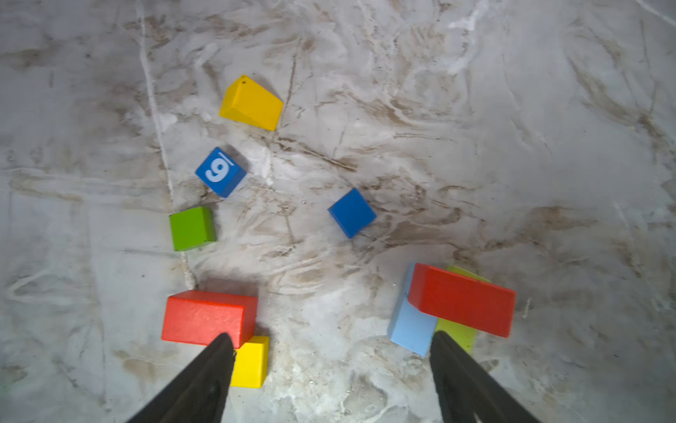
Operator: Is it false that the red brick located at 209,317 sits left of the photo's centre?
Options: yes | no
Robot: no
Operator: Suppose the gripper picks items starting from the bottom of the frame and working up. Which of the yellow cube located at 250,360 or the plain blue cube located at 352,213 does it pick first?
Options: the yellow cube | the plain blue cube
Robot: the yellow cube
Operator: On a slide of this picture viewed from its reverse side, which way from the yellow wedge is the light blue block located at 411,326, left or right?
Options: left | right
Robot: left
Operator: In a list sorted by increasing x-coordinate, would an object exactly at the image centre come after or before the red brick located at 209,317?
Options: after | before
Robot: after
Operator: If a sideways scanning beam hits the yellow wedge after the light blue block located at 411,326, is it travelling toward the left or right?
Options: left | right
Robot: left
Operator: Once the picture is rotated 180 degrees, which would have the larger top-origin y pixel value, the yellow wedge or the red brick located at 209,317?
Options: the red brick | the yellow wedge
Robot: the yellow wedge
